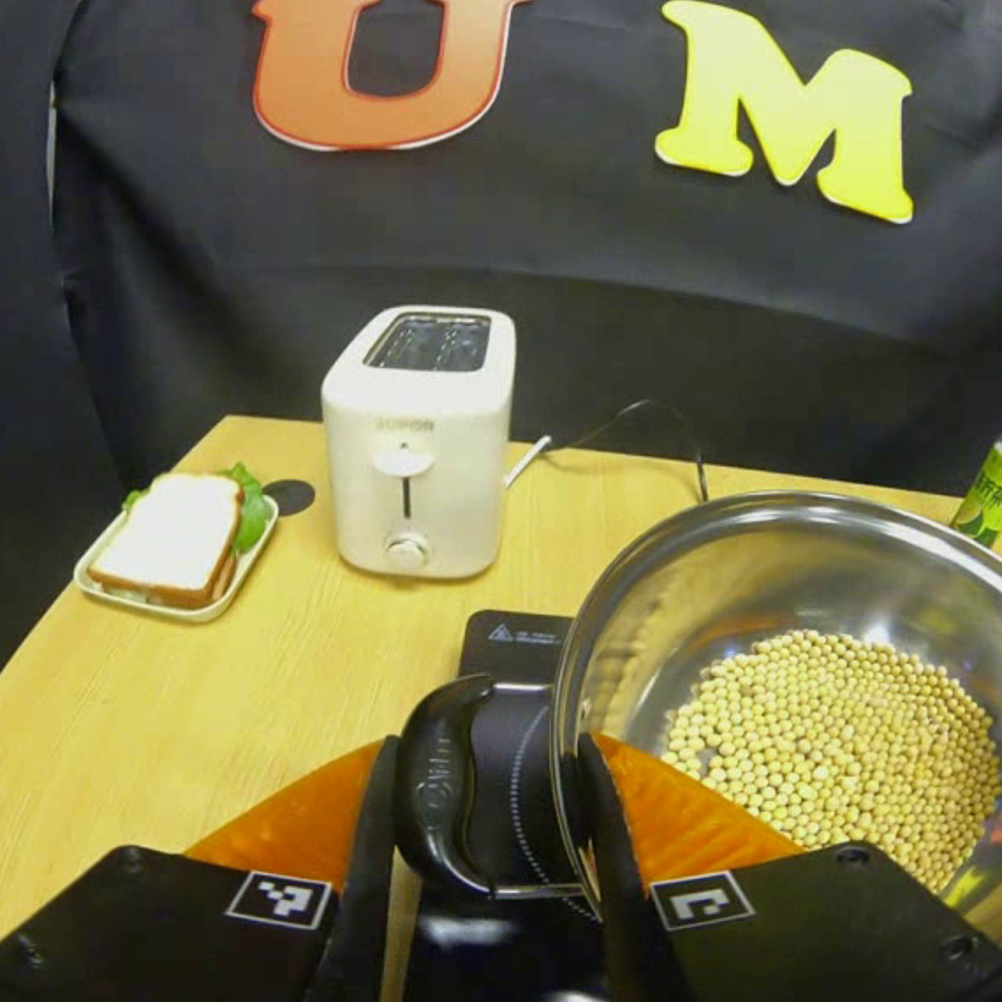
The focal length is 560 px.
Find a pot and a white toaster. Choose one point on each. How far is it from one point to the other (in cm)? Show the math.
Pot: at (837, 703), depth: about 20.0 cm
White toaster: at (419, 439), depth: about 30.3 cm
Gap in the image plane: about 23.5 cm
Depth gap = 30.3 - 20.0 = 10.3 cm
Straight-line distance = sqrt(gap in the image plane^2 + depth gap^2) = sqrt(23.5^2 + 10.3^2) = 25.7 cm
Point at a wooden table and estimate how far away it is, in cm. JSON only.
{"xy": [124, 722], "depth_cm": 23.5}
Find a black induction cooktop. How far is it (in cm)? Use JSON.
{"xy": [515, 652], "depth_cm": 28.8}
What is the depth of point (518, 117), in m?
0.427
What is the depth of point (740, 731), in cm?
19.1
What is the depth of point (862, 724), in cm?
18.9
